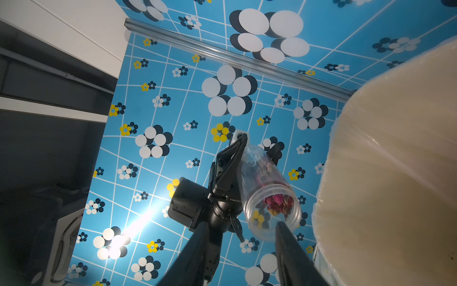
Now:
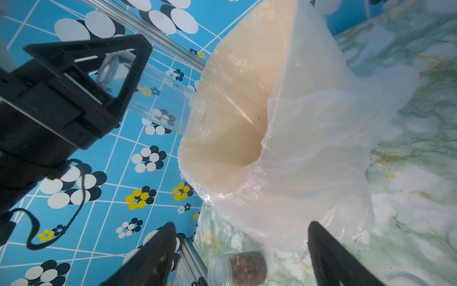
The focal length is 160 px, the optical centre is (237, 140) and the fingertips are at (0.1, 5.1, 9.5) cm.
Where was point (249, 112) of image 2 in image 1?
[429, 172]
